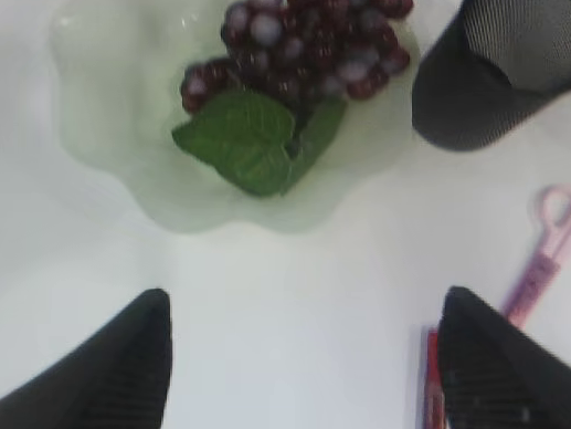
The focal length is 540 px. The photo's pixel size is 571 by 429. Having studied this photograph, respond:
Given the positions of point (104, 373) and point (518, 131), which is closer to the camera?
point (104, 373)

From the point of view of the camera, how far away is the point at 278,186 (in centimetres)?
32.1

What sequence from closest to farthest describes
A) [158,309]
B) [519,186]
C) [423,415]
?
[158,309], [423,415], [519,186]

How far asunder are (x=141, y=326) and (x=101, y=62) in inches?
10.59

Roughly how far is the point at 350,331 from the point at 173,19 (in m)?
0.24

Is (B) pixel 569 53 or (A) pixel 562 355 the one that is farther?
(A) pixel 562 355

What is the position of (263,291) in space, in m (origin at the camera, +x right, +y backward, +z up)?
(-0.014, -0.347, -0.048)

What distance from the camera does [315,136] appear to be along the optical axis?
0.32m

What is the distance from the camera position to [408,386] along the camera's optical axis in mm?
344

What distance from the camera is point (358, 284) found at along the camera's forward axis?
354 millimetres

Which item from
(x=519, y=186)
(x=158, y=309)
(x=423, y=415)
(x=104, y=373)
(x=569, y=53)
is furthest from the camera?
(x=519, y=186)

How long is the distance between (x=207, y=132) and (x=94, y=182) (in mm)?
91

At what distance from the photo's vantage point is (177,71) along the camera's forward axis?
14.41 inches

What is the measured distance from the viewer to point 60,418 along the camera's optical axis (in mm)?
74

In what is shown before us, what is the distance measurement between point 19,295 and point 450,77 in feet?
0.93

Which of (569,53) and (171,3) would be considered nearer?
(569,53)

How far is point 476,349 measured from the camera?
0.10 m

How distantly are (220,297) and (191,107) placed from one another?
0.12 m

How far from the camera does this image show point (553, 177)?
38.2cm

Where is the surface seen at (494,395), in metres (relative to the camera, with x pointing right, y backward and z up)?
(0.035, -0.092, -0.030)

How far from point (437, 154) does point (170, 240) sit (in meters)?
0.19

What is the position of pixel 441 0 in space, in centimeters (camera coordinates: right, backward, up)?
(11.9, -40.5, 16.3)

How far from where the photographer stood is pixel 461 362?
10.6 cm
